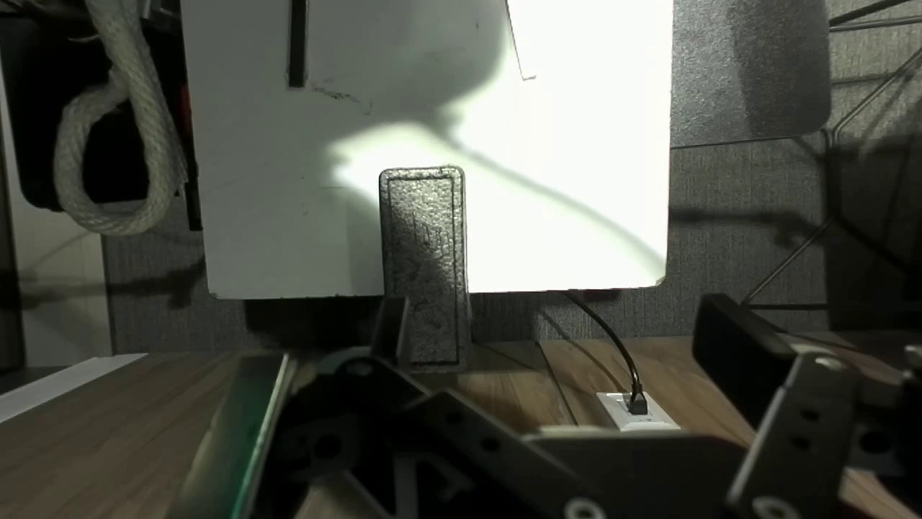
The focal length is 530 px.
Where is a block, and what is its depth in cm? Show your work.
Location: (424, 244)
Endpoints: (421, 168), (430, 372)
Span in pixels = sqrt((430 - 421)**2 + (372 - 168)**2) = 204 px
Physical span ~ 12.7 cm
Distance from the camera = focal length * physical span / span in pixels = 530 * 12.7 / 204 = 33.0 cm
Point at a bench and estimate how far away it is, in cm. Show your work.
Location: (282, 238)
Endpoints: (196, 149), (669, 149)
Span in pixels = 669 - 196 = 473 px
Physical span ~ 30.1 cm
Distance from the camera = focal length * physical span / span in pixels = 530 * 30.1 / 473 = 33.7 cm
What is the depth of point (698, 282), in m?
1.193
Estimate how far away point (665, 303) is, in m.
1.199
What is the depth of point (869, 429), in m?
0.114
